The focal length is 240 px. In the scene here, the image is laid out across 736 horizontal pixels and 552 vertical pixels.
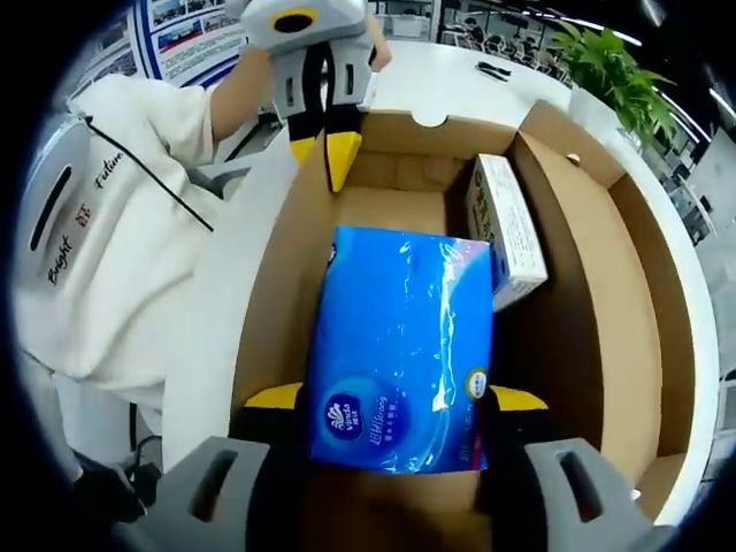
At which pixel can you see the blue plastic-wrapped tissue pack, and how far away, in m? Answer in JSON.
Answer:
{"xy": [400, 345], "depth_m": 0.106}

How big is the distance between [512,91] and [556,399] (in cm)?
75.7

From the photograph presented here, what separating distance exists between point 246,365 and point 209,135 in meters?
0.381

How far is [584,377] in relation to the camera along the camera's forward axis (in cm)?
8.1

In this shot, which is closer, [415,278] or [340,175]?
[415,278]

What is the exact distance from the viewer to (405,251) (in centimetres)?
13.0

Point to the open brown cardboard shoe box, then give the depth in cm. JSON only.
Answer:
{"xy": [575, 263], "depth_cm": 10.1}

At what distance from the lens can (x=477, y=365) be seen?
0.345ft

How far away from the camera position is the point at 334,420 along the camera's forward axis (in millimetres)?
89

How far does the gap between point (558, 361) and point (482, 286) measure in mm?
63

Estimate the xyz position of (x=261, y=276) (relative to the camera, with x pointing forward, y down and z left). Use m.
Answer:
(0.092, -0.002, 0.053)

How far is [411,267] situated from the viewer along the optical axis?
12.6 cm

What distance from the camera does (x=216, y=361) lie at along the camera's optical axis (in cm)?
15.3

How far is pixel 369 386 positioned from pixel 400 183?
18.7 cm

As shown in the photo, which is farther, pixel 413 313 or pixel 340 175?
pixel 340 175

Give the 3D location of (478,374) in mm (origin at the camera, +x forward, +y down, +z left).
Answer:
(103, 44, -43)

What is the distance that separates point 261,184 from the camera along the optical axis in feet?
0.790

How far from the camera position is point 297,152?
0.149 m

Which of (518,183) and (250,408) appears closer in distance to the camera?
(250,408)
